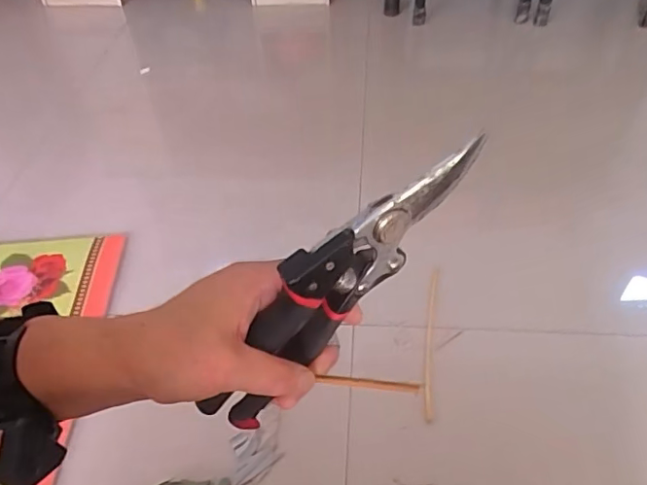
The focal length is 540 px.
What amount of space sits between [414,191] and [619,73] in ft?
7.36

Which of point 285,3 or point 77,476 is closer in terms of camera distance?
point 77,476

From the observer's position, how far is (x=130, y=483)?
742 mm

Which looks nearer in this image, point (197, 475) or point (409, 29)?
point (197, 475)

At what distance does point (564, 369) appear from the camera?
82.1 cm

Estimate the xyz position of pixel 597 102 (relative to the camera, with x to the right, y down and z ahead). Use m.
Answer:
(1.093, -0.542, 2.229)

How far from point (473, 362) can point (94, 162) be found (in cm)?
205.1

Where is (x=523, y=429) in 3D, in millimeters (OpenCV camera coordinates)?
(295, 277, 769)

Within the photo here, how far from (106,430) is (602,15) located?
2.14 m

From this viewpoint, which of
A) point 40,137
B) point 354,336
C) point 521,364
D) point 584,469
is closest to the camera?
point 584,469

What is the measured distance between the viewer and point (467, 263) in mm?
2004

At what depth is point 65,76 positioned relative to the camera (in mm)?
2066

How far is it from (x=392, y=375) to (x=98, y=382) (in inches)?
26.18

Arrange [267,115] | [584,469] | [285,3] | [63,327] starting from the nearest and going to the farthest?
1. [63,327]
2. [584,469]
3. [285,3]
4. [267,115]

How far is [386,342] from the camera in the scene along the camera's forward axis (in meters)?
0.92

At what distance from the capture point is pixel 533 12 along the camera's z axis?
5.955 feet

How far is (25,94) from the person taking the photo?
2.03 meters

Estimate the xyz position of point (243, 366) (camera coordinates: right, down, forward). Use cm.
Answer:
(-3.9, 6.2, 26.0)

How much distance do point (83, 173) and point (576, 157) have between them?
2.14 m

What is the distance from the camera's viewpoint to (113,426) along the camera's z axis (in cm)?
77.0

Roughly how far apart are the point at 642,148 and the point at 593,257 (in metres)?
0.56

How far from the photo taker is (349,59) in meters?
2.28

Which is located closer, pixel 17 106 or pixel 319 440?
pixel 319 440
